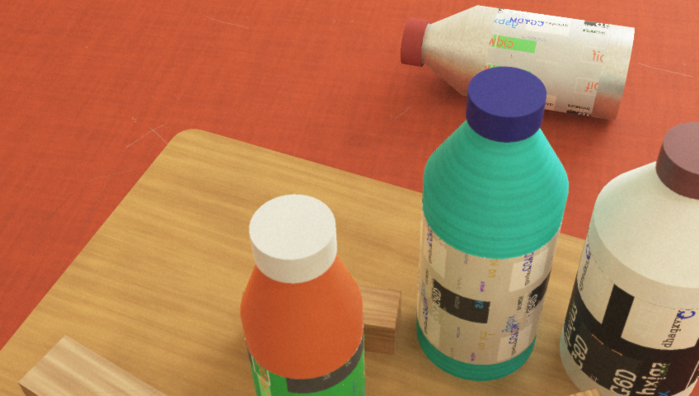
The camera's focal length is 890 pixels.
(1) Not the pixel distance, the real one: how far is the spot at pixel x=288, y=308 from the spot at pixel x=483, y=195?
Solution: 9.3cm
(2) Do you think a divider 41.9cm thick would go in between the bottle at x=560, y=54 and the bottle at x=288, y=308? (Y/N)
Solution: N
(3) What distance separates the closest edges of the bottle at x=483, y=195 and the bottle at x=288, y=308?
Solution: 4.6cm
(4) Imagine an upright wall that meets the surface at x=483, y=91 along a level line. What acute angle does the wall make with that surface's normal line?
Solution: 0°
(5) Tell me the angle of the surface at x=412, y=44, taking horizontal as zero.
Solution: 60°
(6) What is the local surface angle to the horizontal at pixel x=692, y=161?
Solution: 0°
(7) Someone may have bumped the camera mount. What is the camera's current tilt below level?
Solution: 47°
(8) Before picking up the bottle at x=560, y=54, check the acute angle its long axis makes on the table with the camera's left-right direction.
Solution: 16°
